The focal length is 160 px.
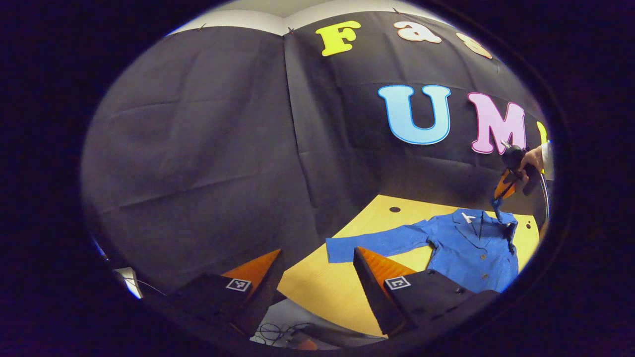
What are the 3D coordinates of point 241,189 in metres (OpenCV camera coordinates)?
(-0.332, 0.033, 0.645)

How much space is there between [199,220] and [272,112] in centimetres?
67.1

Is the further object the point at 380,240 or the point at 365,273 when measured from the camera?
the point at 380,240

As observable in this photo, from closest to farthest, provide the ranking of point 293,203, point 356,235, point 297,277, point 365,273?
point 365,273
point 297,277
point 356,235
point 293,203

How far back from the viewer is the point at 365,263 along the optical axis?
0.351 ft

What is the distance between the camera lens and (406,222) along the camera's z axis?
60.1 cm

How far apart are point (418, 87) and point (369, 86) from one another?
0.244 metres

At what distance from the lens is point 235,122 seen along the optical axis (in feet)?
1.952

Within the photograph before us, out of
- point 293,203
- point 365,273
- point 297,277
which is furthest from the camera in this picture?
point 293,203

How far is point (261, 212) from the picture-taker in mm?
709

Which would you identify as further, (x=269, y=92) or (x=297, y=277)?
(x=269, y=92)

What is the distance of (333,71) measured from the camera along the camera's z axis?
0.659 m

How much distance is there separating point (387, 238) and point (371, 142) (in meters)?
0.530

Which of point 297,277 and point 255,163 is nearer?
point 297,277

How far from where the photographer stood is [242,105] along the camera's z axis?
60.2 centimetres

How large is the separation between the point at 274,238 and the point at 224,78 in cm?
96.6

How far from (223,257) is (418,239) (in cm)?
84.2

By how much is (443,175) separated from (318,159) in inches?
26.59

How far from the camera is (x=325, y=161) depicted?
2.871 feet

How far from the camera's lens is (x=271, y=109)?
695 millimetres

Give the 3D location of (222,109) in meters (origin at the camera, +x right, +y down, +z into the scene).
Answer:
(-0.420, -0.374, 0.546)

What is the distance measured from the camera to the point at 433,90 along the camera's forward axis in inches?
16.90

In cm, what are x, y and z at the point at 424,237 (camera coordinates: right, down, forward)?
(40.4, 23.3, 46.2)
